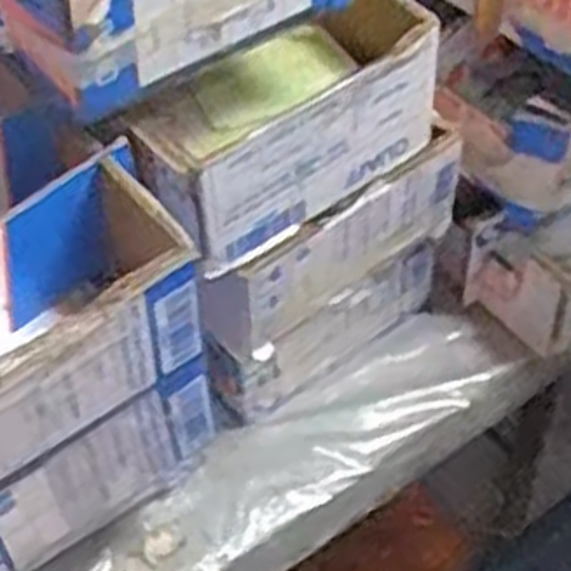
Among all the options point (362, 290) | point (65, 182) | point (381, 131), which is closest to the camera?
point (65, 182)

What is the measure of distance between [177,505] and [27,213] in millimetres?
236

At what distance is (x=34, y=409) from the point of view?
472 mm

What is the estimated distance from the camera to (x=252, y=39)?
0.530 meters

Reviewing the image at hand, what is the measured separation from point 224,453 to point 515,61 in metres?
0.303

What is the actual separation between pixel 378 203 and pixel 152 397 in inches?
6.73

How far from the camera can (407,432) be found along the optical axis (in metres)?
0.698

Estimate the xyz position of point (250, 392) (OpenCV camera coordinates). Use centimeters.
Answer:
(-2.0, 6.2, 67.9)

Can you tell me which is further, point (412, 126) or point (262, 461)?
point (262, 461)

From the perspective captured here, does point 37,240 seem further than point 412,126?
No

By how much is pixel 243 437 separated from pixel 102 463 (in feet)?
0.548

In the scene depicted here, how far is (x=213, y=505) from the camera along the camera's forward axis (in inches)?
26.45

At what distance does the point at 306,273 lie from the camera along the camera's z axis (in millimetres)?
618

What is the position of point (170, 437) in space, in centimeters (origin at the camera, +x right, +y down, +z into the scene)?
(-5.6, 7.4, 56.9)

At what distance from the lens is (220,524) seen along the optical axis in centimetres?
66.2

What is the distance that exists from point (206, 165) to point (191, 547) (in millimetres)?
237

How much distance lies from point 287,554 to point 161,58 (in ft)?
1.024

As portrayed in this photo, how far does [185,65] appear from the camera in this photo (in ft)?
1.694

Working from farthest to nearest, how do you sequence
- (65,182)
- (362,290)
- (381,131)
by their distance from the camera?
1. (362,290)
2. (381,131)
3. (65,182)

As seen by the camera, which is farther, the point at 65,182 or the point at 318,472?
the point at 318,472

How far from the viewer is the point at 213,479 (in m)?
0.681

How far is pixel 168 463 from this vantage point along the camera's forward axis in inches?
22.93

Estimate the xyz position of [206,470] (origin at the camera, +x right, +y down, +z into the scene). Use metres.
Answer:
(-0.046, 0.108, 0.682)
